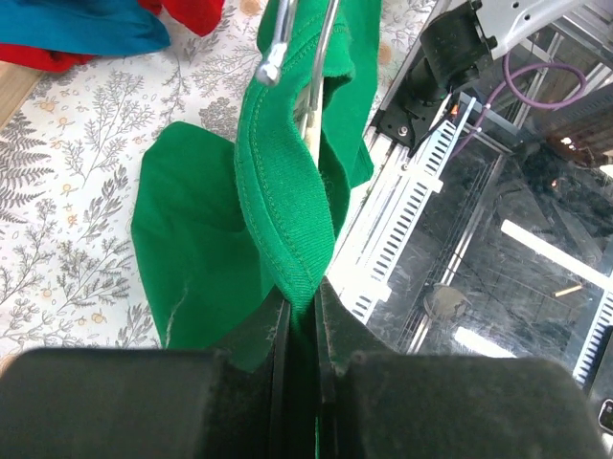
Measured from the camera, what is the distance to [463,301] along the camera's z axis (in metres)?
0.560

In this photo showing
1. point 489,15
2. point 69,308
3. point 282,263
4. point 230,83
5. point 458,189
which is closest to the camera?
point 282,263

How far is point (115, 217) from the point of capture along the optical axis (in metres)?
0.484

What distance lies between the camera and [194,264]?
47.9cm

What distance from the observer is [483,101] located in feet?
1.959

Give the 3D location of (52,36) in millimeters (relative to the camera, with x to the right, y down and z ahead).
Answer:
(-308, -238, 442)

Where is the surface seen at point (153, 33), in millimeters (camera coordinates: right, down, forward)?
(-209, -270, 495)

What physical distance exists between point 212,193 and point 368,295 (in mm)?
260

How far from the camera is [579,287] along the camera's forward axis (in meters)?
0.600

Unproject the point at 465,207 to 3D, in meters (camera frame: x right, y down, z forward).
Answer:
(0.243, -0.043, 0.575)

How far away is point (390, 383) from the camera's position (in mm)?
33

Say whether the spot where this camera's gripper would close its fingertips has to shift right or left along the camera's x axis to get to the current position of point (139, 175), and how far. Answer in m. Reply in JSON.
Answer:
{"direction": "left", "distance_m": 0.222}

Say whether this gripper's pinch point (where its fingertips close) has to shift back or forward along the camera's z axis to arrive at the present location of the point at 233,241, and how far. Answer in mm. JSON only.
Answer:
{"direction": "forward", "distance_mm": 345}

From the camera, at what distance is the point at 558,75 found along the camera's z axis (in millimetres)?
631

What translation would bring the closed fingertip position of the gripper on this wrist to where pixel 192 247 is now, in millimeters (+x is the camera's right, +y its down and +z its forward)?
(-147, -2, 336)

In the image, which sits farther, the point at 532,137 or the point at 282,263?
the point at 532,137

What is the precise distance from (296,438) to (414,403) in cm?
7.6

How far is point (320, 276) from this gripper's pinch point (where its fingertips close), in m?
0.027

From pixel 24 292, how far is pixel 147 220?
0.172m

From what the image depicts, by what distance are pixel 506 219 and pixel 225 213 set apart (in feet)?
1.421

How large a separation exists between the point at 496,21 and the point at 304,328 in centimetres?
45.0

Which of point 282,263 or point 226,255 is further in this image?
point 226,255

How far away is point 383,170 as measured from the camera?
555mm

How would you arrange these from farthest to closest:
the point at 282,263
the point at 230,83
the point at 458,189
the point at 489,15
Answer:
the point at 458,189 > the point at 230,83 > the point at 489,15 > the point at 282,263

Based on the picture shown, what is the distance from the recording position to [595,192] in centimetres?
62.2

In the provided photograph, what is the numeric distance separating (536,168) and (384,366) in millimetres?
690

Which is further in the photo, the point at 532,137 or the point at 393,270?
the point at 532,137
